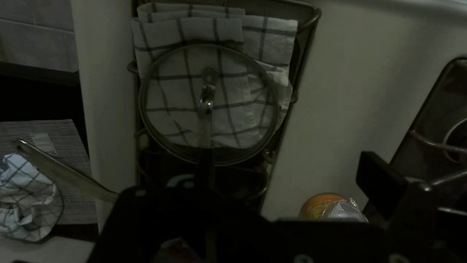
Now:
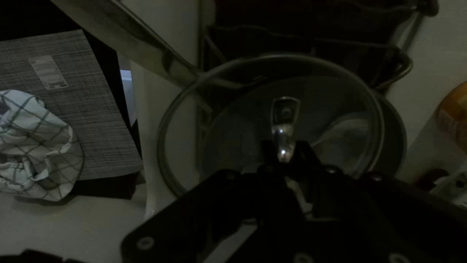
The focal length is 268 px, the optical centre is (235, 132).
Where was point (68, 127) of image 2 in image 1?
[53, 184]
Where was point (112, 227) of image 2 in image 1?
out of view
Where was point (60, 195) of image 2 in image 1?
[39, 236]
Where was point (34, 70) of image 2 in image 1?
[33, 141]
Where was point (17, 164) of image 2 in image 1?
[8, 210]
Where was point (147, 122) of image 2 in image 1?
[102, 201]
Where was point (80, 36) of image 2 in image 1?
[69, 123]
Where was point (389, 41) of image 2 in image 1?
[259, 167]
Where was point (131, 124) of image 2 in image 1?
hidden
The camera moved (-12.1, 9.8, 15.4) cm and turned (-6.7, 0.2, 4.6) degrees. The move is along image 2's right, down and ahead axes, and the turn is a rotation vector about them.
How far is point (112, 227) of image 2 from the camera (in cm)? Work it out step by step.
Same point in image 1: out of view, so can't triangulate
Estimated depth ≈ 65.1 cm
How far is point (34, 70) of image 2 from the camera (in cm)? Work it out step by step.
Same point in image 1: (33, 141)
Lens distortion: small
Corrected for the turn = (33, 141) rotated by (6.7, -0.2, -4.6) degrees = (32, 126)
Disparity in y = 126 - 70 = 56 px
Pixels from centre = 126 - 132 = -6 px
Depth = (focal length × move down - pixels from centre × move ahead) / disparity = (268 × 9.8 - (-6) × 15.4) / 56 = (2626.4 - (-92.4)) / 56 = 2718.8 / 56 = 48.6 cm
